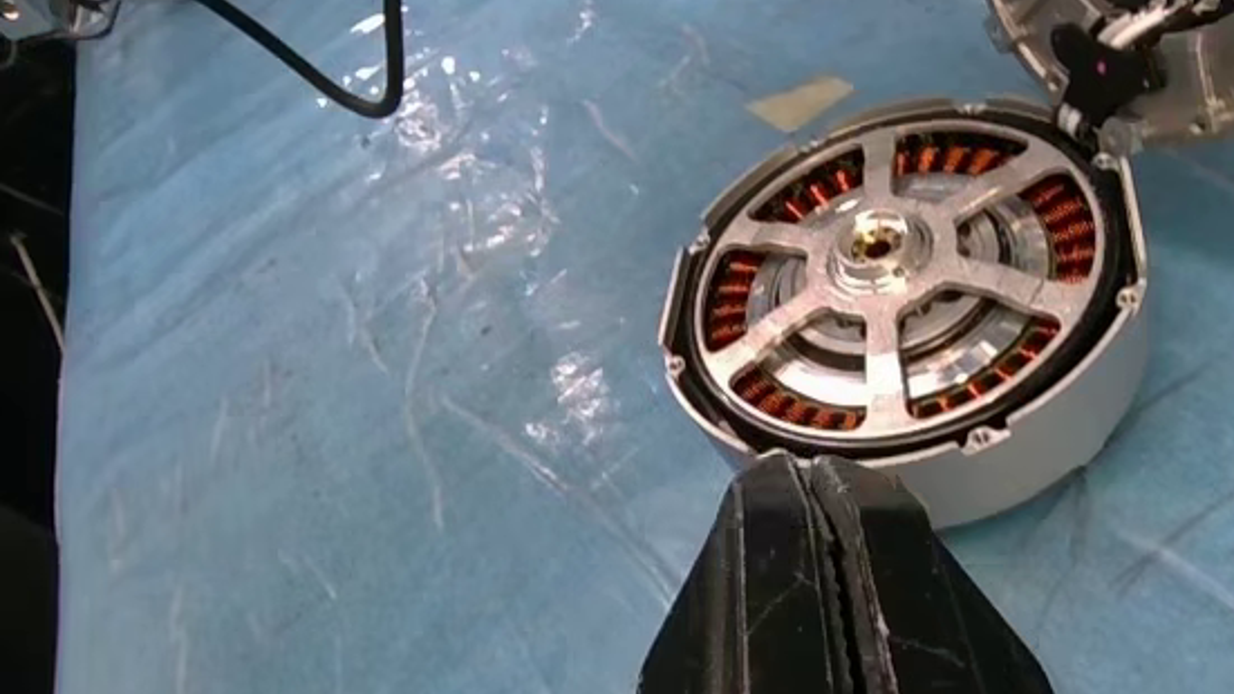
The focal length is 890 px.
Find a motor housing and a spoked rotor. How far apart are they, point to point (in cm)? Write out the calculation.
Motor housing: pixel (1053, 435), depth ≈ 14.6 cm
Spoked rotor: pixel (890, 274), depth ≈ 16.7 cm
Offset across the image ≈ 3.7 cm
Depth offset = 16.7 - 14.6 = 2.1 cm
Total distance = sqrt(offset across the image^2 + depth offset^2) = sqrt(3.7^2 + 2.1^2) = 4.3 cm
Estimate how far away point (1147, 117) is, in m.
0.154
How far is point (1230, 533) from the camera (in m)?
0.146
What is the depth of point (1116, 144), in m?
0.159
